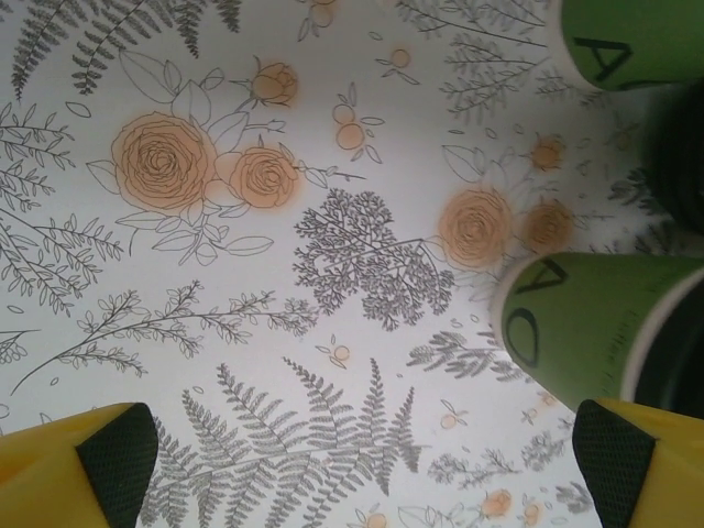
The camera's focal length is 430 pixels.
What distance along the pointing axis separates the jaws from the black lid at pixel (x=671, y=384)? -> 2.6 centimeters in the pointing direction.
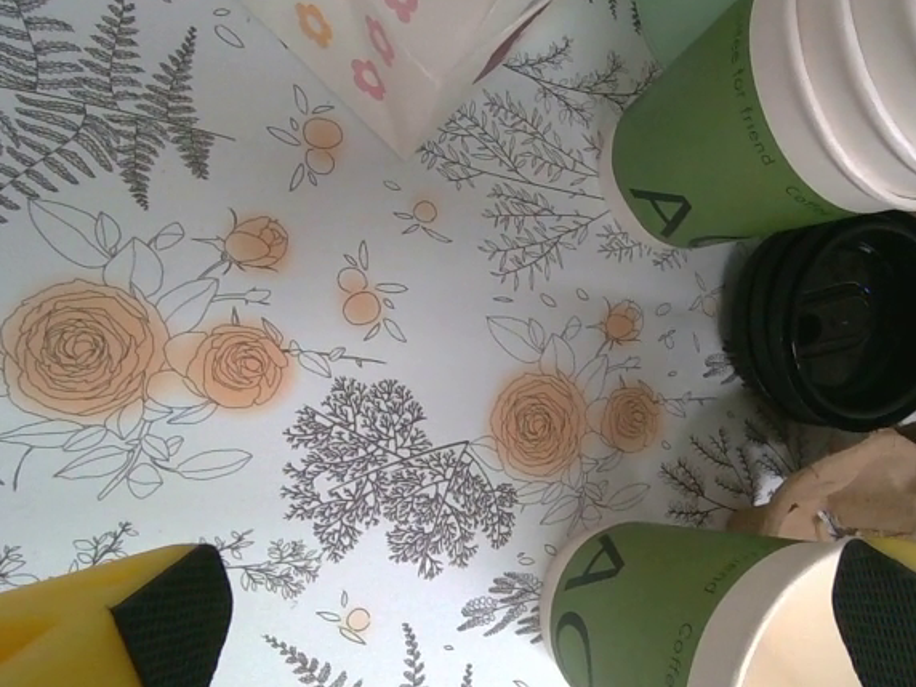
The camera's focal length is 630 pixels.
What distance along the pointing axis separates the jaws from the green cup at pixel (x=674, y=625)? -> 3.8 centimeters in the pointing direction.
